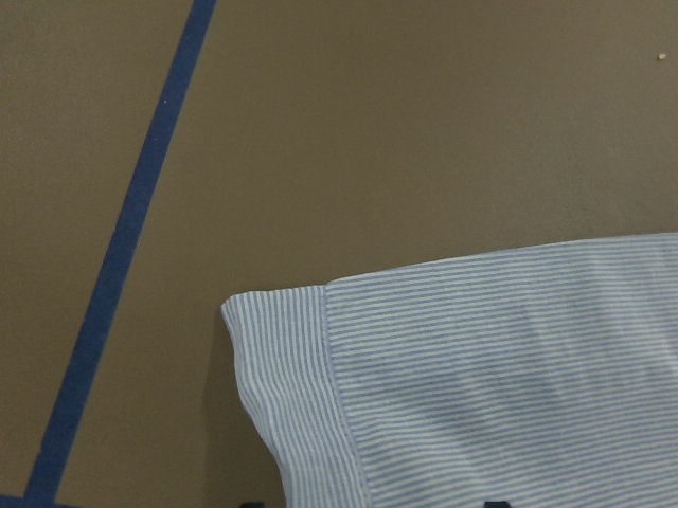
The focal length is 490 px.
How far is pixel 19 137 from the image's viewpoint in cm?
19.8

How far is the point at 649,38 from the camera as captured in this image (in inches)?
11.29

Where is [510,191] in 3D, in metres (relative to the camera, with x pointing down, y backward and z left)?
(-0.032, -0.236, -0.082)

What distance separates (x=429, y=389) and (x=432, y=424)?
0.013 meters

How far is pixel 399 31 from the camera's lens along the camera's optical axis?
0.251 metres

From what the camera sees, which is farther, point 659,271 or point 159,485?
point 659,271

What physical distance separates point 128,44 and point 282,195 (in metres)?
0.097

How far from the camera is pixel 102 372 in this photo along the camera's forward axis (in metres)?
0.179

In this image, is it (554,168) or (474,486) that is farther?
(554,168)

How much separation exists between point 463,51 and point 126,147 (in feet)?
0.565

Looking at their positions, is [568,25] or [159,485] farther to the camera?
[568,25]

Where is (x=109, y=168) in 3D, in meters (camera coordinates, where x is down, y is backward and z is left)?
(-0.036, -0.201, 0.094)

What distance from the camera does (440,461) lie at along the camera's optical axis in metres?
0.187

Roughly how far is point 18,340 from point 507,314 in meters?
0.192

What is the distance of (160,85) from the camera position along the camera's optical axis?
21.6cm

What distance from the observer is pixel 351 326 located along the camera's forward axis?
0.198 m

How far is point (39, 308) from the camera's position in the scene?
7.12 inches

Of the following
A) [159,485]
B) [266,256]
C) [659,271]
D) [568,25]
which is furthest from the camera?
[568,25]

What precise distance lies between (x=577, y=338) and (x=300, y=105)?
163 mm

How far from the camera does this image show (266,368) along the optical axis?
180 millimetres

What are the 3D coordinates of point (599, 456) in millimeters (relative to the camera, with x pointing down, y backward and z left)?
(83, -205, -108)

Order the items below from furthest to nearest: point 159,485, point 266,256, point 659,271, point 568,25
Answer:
point 568,25, point 659,271, point 266,256, point 159,485

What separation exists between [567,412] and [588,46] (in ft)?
0.658
